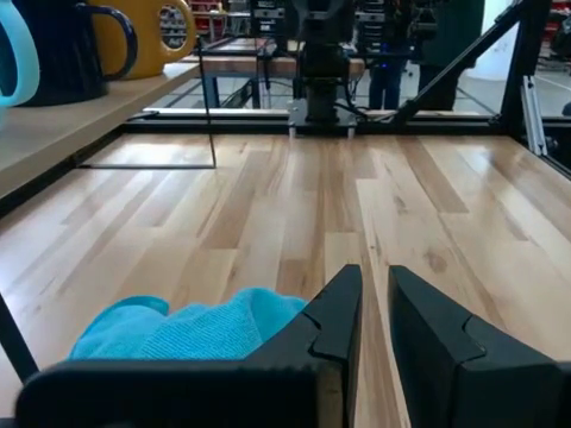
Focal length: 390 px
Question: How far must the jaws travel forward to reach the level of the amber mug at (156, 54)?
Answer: 352 millimeters.

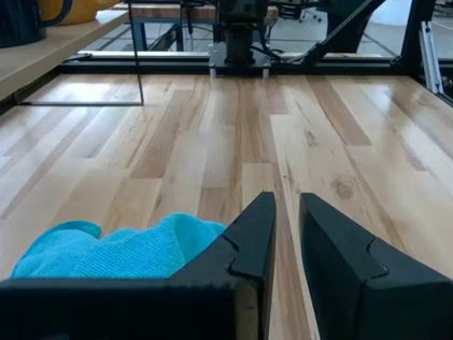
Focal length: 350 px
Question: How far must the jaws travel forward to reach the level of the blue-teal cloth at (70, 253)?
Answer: 102 millimeters.

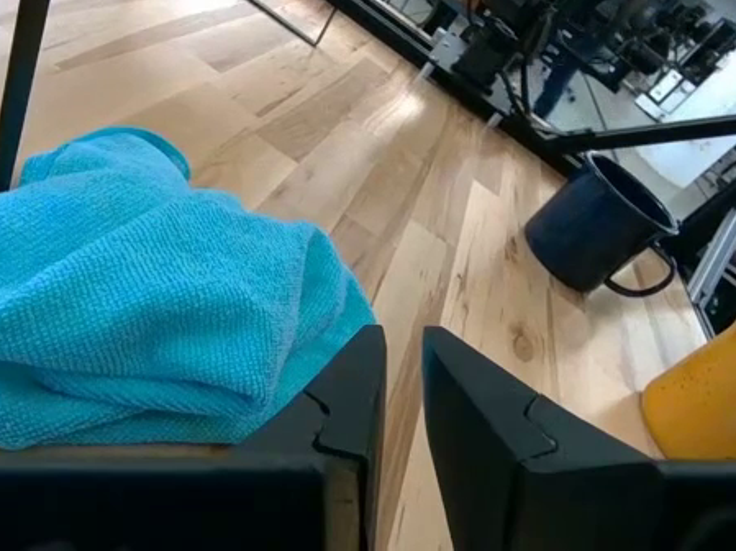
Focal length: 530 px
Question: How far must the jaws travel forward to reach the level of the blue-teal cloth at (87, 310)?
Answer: 48 millimeters.

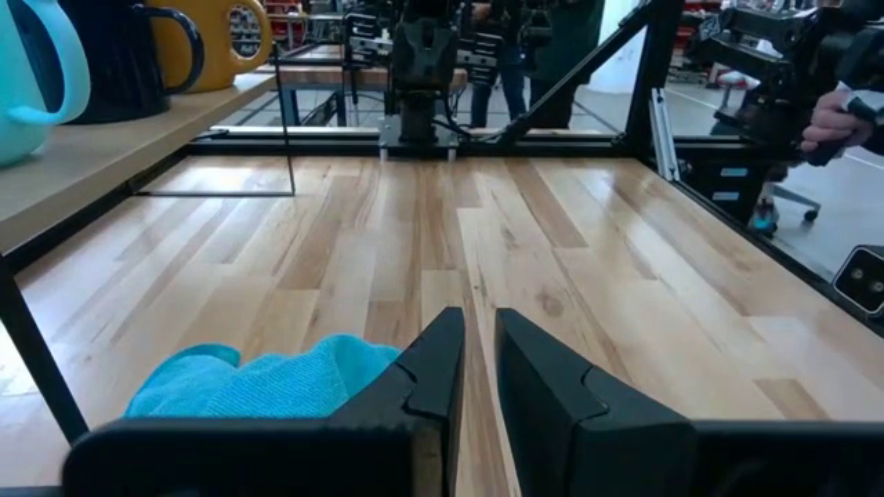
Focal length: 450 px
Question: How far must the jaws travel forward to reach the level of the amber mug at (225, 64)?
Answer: 350 millimeters.

